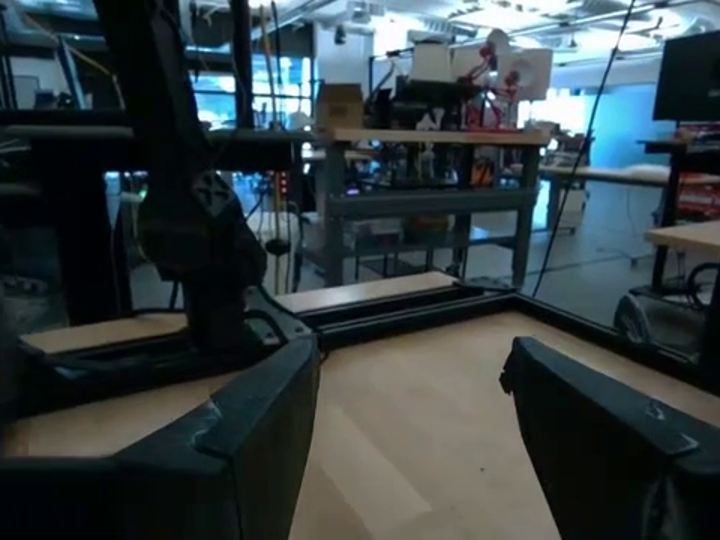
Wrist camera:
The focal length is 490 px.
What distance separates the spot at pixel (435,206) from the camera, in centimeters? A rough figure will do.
Its depth is about 242 centimeters.
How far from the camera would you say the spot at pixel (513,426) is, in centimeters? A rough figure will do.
I'd estimate 37 centimeters.
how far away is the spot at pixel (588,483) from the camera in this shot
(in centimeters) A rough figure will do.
Roughly 7 centimeters.
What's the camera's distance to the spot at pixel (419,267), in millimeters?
Approximately 3050 millimeters.
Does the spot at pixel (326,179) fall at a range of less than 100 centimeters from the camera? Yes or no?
No.
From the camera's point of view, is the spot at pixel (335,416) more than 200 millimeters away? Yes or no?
Yes.
